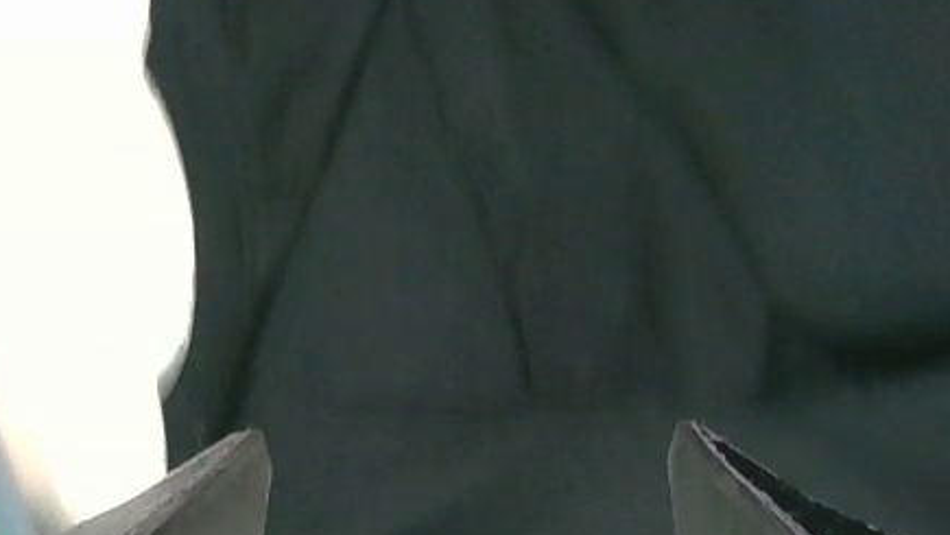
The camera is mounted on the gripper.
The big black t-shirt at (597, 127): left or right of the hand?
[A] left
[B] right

B

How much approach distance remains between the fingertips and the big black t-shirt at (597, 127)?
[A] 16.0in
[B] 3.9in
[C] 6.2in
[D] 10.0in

C

